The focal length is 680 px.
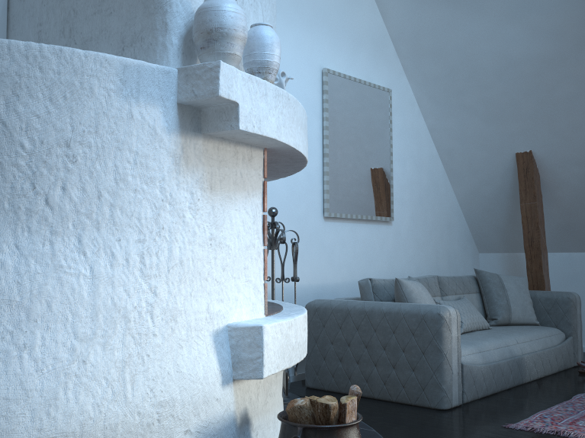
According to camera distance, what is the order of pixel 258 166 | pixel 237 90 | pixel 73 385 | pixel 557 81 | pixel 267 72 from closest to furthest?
pixel 73 385 → pixel 237 90 → pixel 267 72 → pixel 258 166 → pixel 557 81

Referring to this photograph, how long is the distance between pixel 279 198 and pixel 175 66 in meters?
2.54

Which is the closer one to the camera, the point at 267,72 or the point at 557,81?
the point at 267,72

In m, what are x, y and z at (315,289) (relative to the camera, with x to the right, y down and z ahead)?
(0.17, 0.54, 5.21)

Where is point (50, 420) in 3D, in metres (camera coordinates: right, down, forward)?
(-0.68, 0.57, 1.88)

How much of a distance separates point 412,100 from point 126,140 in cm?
457

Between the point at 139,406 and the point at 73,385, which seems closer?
the point at 73,385

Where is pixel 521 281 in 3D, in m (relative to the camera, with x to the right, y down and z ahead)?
(1.95, 0.53, 5.88)

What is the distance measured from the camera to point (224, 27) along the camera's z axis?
7.86ft

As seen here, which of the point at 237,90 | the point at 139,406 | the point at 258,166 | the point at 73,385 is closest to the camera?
the point at 73,385

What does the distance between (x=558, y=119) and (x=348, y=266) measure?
2.22 meters

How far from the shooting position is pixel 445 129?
6543 millimetres

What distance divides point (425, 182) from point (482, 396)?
2.61 m

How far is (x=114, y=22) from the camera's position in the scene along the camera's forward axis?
2633 mm

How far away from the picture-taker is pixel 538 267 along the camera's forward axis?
631 cm

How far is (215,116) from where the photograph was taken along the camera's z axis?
8.16 ft

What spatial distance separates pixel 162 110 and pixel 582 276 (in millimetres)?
5454

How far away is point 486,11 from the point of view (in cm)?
559

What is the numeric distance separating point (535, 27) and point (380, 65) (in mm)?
1303

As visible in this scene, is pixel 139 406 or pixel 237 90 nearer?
pixel 139 406

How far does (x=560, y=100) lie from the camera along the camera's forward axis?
5764 mm

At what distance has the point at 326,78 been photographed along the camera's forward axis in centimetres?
538

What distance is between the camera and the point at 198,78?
2383mm
